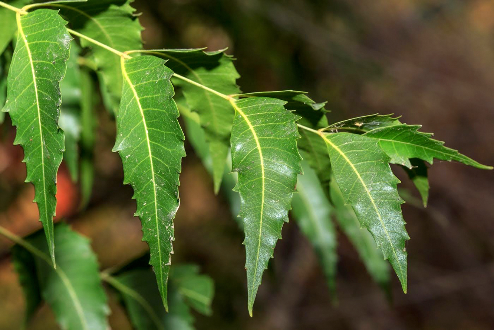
does the green leaflet seen at (150,154) sit further than 7 centimeters away from the lens
Reply YES or NO.
YES

does point (279,161) sit further than 30 centimeters away from the lens
Reply YES or NO.
NO

does the leaf midrib seen at (41,130) sit further than 30 centimeters away from the lens
Reply YES or NO.
NO

does point (127,156) sit further than 40 centimeters away from the lens
Reply YES or NO.
NO

does point (145,122) sit further than 12 centimeters away from the lens
Reply YES or NO.
YES

does point (356,185) sit further than 28 centimeters away from the lens
Reply YES or NO.
NO

What is the true 3D distance from point (127,156) to the leaf midrib seen at (41,130)?
Approx. 2.2 centimeters

Could you work out the distance between the green leaflet seen at (150,154) and point (145,122)?
Approx. 0.8 centimeters

